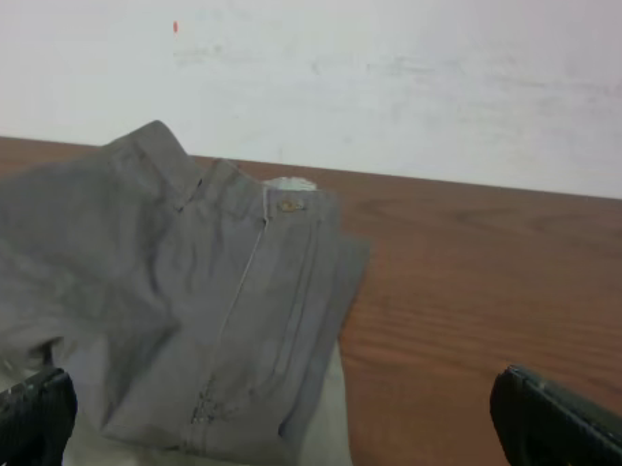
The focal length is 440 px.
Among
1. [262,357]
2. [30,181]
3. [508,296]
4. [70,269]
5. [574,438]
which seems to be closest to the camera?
[574,438]

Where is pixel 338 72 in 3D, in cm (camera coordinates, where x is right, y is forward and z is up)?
(3.4, 55.7, 20.0)

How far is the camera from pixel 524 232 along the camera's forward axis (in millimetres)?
527

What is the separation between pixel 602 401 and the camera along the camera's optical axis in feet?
1.058

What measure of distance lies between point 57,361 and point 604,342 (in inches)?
16.00

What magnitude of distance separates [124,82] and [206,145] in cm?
13.2

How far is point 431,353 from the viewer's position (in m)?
0.345

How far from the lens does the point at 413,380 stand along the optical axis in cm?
31.9

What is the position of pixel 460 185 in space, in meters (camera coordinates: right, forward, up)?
(0.203, 0.618, 0.064)

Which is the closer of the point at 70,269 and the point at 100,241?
the point at 70,269

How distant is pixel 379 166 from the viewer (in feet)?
2.027

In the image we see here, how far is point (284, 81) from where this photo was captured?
0.564 meters

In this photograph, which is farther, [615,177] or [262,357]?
[615,177]

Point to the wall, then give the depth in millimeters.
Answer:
(392, 70), 553 millimeters

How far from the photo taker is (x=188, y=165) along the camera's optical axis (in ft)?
1.354

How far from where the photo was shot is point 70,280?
10.42 inches

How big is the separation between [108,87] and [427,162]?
0.440 meters

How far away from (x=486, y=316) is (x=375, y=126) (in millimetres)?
300
